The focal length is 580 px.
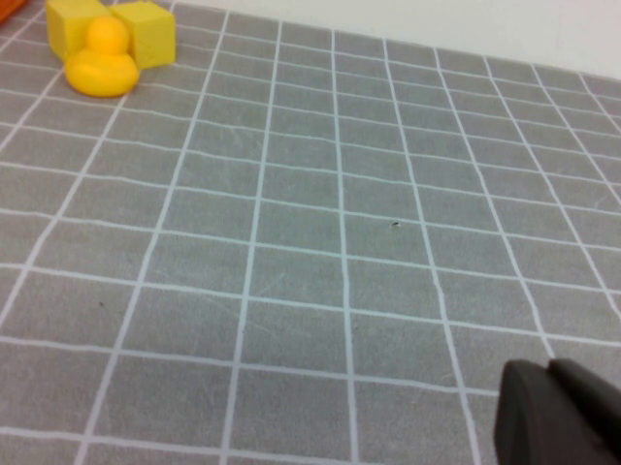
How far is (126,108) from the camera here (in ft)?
1.307

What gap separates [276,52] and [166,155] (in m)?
0.194

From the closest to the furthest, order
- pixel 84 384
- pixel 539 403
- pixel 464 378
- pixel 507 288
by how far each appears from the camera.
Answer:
pixel 539 403
pixel 84 384
pixel 464 378
pixel 507 288

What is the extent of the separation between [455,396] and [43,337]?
176mm

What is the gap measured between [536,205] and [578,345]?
12.3 cm

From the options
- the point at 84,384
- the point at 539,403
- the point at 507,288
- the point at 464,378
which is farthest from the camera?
the point at 507,288

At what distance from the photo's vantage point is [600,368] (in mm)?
281

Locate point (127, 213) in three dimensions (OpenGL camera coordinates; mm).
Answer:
(-95, 18, -313)

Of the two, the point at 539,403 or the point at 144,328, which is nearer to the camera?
the point at 539,403

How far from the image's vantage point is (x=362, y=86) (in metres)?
0.486

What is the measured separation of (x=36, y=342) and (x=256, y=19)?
1.336ft

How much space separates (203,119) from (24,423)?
247 mm

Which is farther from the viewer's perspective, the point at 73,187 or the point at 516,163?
the point at 516,163

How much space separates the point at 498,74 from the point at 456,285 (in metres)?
0.309

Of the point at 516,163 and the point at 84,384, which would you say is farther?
the point at 516,163

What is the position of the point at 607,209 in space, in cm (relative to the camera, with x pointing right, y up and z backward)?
(20.4, 2.6, -39.8)

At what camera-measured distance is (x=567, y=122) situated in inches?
19.30

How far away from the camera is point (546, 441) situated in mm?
84

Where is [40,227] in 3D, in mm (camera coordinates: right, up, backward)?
(-132, 10, -293)

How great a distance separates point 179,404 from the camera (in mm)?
229

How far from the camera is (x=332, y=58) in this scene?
51.7cm

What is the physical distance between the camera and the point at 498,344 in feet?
0.928

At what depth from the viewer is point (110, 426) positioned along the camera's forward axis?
21.7 centimetres
